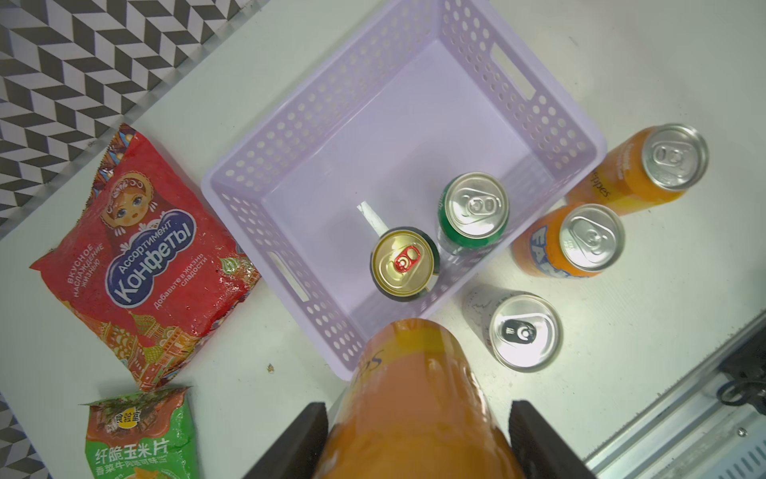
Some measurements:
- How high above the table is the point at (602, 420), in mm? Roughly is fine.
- Approximately 0 mm.
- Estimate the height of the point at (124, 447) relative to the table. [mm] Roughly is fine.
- Approximately 41 mm.
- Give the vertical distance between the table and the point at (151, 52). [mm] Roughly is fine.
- Approximately 32 mm.
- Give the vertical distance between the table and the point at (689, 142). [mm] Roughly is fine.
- Approximately 115 mm.
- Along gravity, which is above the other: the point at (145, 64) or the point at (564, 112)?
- The point at (564, 112).
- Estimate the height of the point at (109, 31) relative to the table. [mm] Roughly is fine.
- Approximately 67 mm.
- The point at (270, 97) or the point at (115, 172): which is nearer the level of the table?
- The point at (270, 97).
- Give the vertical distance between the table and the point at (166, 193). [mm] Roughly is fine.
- Approximately 49 mm.
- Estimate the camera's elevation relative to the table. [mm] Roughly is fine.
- Approximately 350 mm.
